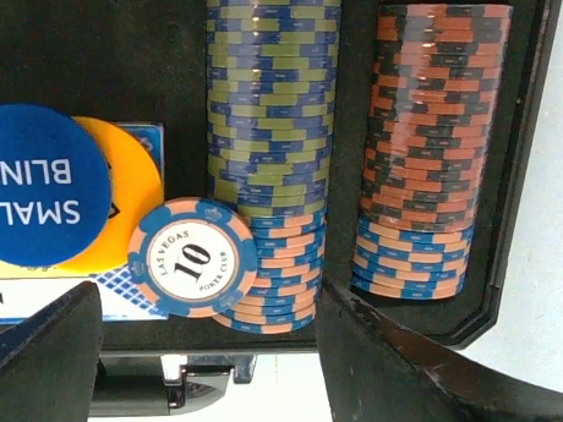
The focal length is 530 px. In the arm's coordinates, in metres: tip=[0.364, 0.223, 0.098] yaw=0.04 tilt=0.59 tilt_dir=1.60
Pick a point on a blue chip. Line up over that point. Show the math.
Blue chip: pixel (27, 181)
Spot straight below the gripper: (208, 275)
Offset right in the picture ≈ -0.052 m
Offset up in the picture ≈ 0.029 m
Picture right, in the arm's axes = (cos(yaw), sin(yaw)) = (cos(0.04), sin(0.04)) = (0.999, 0.040)
Picture up, in the arm's axes = (-sin(yaw), cos(yaw)) = (-0.040, 0.999)
Move = offset right × picture right + offset up × picture up = -0.052 × (0.999, 0.040) + 0.029 × (-0.040, 0.999) = (-0.053, 0.027) m
Goal = tip + move = (0.364, 0.223) + (-0.053, 0.027) = (0.311, 0.250) m
Length of the move = √((-0.053)² + 0.027²) = 0.059 m
Lined up to begin with (within 0.02 m)? 0.059 ≥ 0.02, so no
